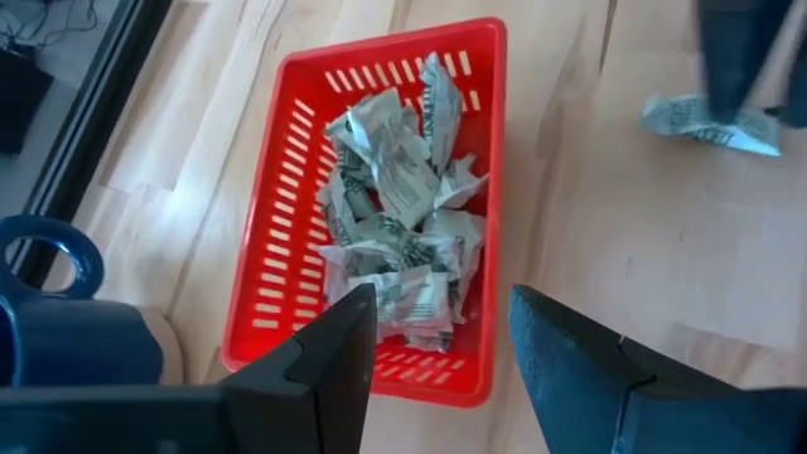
If the blue mug seen at (77, 339) slid a bit leftward in the camera's view, would the room between it and the gripper become smaller or larger?
[A] smaller
[B] larger
B
Suppose a sheet of paper hides the photo's left half. Would most of the blue mug seen at (77, 339) be hidden?
[A] no
[B] yes
B
